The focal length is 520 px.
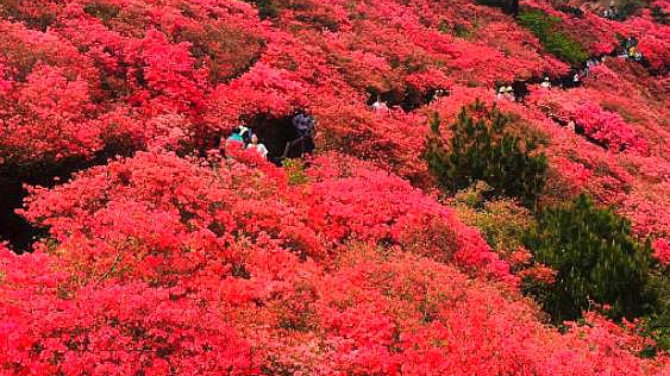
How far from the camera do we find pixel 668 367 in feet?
29.2

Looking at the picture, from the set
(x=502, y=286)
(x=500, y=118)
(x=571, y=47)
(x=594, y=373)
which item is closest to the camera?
(x=594, y=373)

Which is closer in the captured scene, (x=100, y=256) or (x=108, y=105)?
(x=100, y=256)

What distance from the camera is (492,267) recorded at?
10651 mm

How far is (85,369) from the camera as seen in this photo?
19.3 ft

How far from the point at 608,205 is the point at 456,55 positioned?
41.3 ft

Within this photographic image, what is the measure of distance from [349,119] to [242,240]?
6.58 meters

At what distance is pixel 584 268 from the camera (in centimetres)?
1124

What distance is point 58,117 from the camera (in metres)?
10.4

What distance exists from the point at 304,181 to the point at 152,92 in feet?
15.2

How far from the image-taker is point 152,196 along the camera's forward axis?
9468 millimetres

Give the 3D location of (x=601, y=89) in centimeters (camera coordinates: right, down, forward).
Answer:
(1458, -538, 2823)

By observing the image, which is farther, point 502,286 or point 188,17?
point 188,17

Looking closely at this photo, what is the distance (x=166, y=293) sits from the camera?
22.5 feet

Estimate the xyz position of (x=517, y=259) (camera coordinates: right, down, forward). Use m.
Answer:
(4.03, 1.59, 11.58)

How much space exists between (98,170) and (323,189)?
15.1 ft

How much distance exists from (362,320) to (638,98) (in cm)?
2912

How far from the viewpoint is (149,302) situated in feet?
21.5

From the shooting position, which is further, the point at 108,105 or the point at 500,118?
the point at 500,118

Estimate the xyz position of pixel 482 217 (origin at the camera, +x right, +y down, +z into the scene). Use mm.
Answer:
(3620, 709, 12806)

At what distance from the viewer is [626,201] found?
1595cm

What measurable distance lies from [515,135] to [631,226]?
475cm

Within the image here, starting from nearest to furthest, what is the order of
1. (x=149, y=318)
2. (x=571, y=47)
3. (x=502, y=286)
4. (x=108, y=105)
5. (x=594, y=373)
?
(x=149, y=318)
(x=594, y=373)
(x=502, y=286)
(x=108, y=105)
(x=571, y=47)
